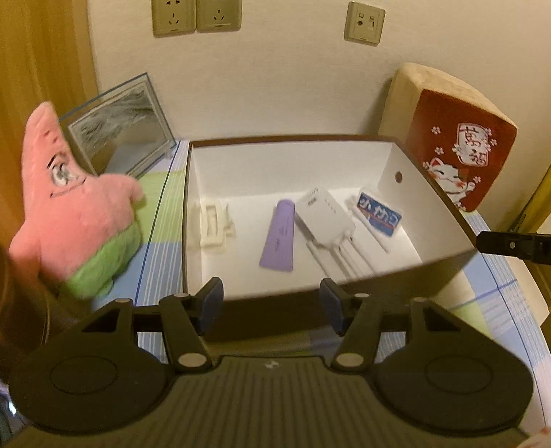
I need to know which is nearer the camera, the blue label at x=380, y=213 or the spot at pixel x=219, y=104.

blue label at x=380, y=213

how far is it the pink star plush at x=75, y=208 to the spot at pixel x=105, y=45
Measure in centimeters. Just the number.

38.0

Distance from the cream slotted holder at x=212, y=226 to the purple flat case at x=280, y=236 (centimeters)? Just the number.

9.9

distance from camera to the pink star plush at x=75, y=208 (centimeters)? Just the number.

23.4

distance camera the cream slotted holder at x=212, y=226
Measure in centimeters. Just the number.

37.6

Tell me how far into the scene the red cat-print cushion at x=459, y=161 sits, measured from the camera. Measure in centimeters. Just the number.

40.8

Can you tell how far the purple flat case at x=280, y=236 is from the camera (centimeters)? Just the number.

38.4

